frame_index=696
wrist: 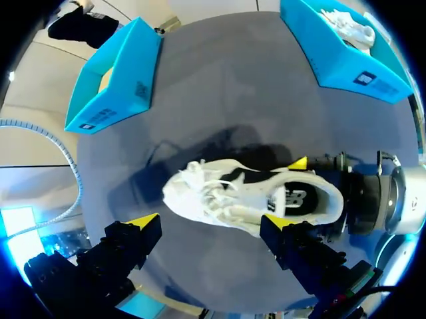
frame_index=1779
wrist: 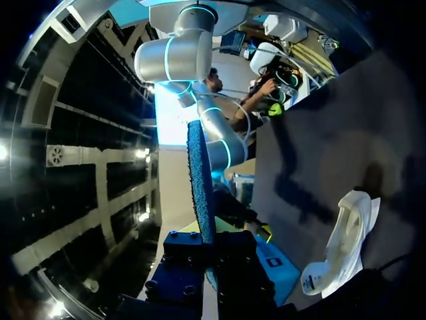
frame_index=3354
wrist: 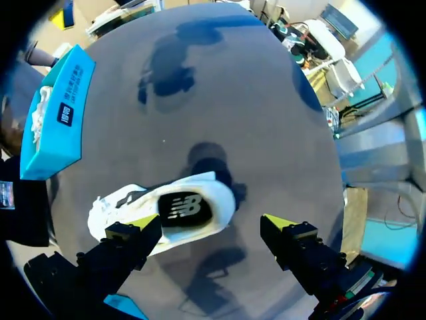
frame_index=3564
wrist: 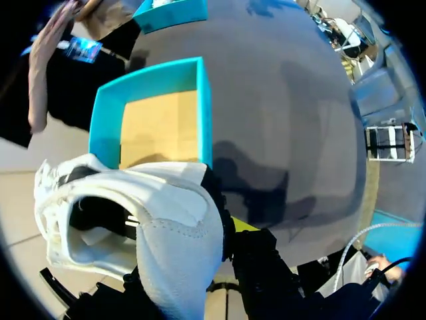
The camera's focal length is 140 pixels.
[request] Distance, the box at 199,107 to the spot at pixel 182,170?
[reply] 6.1 inches
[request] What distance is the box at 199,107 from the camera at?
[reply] 9.0 inches
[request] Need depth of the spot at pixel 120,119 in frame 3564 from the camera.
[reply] 14.7 inches
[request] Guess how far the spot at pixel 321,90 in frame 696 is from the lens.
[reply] 8.0 inches
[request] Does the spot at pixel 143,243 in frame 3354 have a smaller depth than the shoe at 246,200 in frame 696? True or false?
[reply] true
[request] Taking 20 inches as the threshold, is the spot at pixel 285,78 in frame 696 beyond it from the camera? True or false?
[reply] false
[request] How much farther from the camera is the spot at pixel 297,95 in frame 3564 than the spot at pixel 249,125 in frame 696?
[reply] 3.7 inches
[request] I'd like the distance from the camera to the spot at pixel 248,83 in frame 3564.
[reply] 14.1 inches
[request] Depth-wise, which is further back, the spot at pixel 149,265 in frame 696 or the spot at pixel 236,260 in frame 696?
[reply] the spot at pixel 149,265 in frame 696
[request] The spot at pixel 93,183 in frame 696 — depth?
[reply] 16.3 inches
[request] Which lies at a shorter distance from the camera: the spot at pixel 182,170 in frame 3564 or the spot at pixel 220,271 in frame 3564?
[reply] the spot at pixel 182,170 in frame 3564
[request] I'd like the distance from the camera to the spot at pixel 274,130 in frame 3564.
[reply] 13.9 inches
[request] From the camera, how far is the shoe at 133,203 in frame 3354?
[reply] 5.9 inches
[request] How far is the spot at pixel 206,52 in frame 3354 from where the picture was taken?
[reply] 11.0 inches
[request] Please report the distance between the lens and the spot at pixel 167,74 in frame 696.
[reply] 12.1 inches
